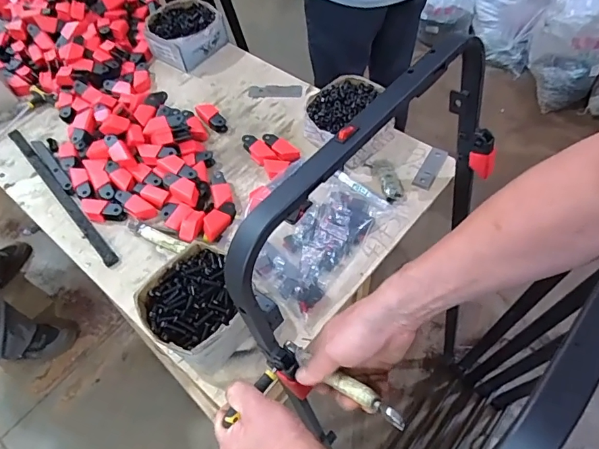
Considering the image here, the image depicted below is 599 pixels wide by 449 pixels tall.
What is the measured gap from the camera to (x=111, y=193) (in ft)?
2.729

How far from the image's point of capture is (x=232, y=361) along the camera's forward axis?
66.2 cm

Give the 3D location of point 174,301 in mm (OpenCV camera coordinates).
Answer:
(-177, 109, 638)

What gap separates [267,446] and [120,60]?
0.910 m

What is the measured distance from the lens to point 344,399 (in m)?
0.471

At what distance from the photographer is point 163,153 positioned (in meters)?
0.849

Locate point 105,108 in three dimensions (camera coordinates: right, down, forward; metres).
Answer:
(-0.402, -0.240, 0.930)

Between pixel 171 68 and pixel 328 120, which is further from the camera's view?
pixel 171 68

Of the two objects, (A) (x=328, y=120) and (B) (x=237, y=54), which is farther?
(B) (x=237, y=54)

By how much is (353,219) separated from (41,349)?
1185 mm

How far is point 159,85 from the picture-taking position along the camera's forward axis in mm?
1037

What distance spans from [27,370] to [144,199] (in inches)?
37.95

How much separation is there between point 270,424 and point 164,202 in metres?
0.465

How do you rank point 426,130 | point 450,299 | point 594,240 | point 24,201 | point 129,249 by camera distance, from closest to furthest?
point 594,240 < point 450,299 < point 129,249 < point 24,201 < point 426,130

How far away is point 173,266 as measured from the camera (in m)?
0.665

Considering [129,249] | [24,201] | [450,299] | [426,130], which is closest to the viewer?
[450,299]

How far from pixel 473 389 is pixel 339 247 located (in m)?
0.830

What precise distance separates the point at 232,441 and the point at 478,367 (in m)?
0.998

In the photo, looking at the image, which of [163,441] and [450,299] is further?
[163,441]

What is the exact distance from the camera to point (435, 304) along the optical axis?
44.2 cm

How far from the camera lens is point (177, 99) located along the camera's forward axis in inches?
39.69

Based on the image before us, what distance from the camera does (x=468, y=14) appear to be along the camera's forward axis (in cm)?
209.3

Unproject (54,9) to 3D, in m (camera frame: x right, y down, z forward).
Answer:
(-0.596, -0.523, 1.092)
